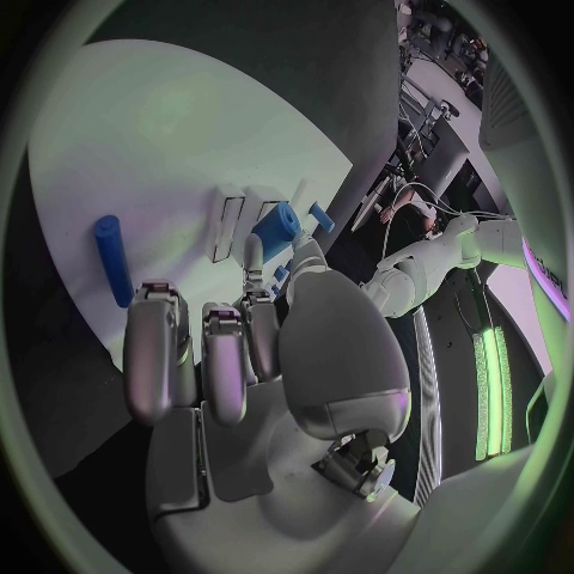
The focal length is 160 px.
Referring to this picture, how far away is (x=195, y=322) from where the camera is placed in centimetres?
19.3

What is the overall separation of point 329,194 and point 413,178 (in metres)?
0.65

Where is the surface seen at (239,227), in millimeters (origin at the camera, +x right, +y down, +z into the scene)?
(-36, -39, 129)

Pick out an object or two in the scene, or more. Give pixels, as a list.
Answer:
- small blue block (280, 229)

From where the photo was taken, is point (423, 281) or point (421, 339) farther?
point (421, 339)

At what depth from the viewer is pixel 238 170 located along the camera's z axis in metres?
0.10

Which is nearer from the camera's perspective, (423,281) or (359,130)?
(359,130)

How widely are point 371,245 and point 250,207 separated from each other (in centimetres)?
246.0

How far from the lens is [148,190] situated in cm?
6.4

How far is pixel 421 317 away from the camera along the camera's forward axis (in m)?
2.38

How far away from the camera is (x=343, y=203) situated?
0.40 meters

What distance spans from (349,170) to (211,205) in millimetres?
281

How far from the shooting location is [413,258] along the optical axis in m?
0.29

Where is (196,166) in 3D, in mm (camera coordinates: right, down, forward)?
(-52, -58, 79)

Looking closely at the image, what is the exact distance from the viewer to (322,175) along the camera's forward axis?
203 millimetres

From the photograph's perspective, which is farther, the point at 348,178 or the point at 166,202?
the point at 348,178

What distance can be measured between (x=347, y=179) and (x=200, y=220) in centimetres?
31.2

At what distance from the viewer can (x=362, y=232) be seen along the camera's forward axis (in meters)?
2.17
